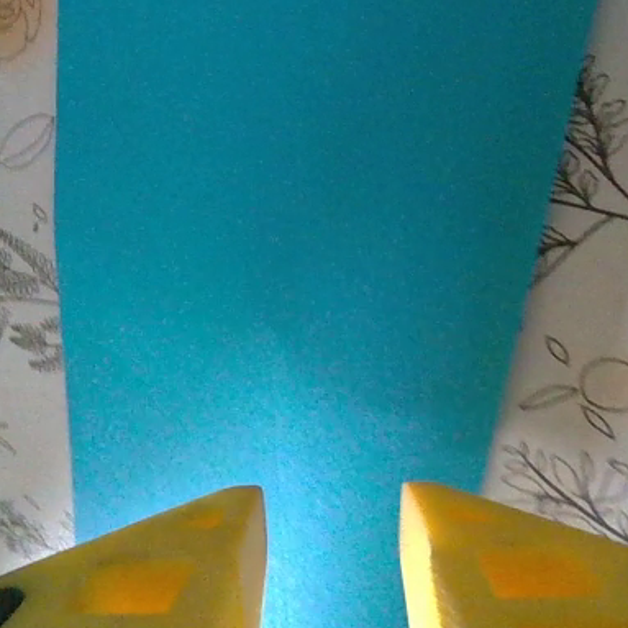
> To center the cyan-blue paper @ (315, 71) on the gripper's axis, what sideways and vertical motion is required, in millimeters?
Left by 3 mm, then up by 57 mm.
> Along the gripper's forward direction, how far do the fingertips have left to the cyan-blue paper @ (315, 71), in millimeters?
About 39 mm.
